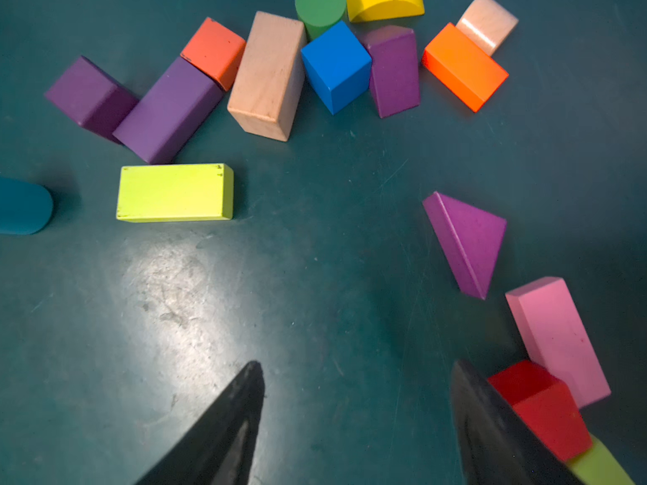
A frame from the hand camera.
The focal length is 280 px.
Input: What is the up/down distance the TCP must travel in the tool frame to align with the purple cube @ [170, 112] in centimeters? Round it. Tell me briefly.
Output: 7 cm up in the wrist view.
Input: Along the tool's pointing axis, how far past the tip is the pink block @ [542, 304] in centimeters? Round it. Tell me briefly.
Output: Close to 6 cm.
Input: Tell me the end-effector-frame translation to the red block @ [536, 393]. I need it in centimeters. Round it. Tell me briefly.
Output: Shift 9 cm right, 5 cm down and 3 cm forward.
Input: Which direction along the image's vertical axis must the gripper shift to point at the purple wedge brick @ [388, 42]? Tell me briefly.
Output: The gripper should go up.
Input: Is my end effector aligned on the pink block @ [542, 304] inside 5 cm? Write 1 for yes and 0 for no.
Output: 0
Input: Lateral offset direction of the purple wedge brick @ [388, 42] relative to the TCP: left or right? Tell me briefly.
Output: Hmm, right.
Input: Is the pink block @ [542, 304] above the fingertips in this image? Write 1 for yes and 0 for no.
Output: 1.
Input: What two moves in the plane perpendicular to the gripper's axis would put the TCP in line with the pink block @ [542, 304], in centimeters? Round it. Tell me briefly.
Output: Move the gripper 11 cm right and 2 cm down.
